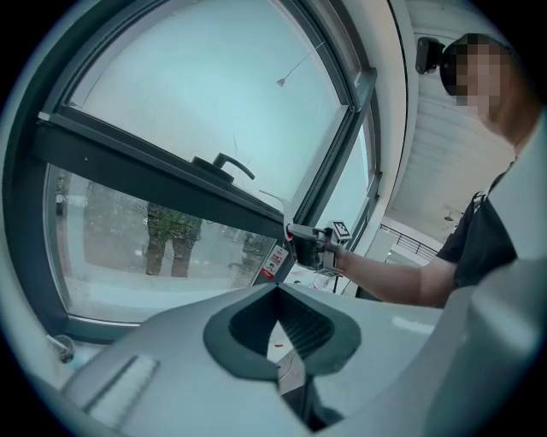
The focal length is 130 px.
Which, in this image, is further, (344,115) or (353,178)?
(353,178)

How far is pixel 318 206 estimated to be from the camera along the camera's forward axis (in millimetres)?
563

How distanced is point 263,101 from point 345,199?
3.382 ft

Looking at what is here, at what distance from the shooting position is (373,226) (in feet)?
7.684

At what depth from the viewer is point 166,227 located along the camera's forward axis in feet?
1.013

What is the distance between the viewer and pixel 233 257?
0.532m

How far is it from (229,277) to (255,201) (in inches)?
16.19

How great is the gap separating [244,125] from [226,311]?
1.361ft

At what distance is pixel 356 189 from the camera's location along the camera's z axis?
1234 mm

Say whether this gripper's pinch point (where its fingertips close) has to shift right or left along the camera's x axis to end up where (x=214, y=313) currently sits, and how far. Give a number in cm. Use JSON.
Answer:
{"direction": "left", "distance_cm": 4.2}

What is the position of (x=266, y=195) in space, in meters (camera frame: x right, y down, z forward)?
(-0.031, -0.085, 0.461)

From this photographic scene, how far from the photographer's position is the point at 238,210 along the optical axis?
0.351 meters

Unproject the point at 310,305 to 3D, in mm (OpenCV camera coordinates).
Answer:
(22, 53, 68)

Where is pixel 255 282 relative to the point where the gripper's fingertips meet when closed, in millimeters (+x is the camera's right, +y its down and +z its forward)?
(-116, 292, 549)

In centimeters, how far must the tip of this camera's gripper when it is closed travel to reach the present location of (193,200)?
25.8

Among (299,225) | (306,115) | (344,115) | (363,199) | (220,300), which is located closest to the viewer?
(220,300)

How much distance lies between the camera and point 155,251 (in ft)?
1.018

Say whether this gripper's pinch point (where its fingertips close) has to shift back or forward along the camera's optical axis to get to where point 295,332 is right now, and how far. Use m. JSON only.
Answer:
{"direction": "back", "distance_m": 0.030}

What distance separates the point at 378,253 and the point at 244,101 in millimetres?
2980

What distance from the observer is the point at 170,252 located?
346 millimetres

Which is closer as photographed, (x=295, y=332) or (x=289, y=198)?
(x=295, y=332)

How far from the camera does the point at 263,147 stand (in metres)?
0.386

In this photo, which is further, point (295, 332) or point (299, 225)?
point (299, 225)

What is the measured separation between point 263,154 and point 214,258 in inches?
16.74

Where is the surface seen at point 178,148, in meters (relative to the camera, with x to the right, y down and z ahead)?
(-0.223, -0.165, 0.233)

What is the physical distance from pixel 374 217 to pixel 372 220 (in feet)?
0.317

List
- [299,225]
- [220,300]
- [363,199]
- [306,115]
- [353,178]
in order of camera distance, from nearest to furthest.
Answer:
[220,300]
[299,225]
[306,115]
[353,178]
[363,199]
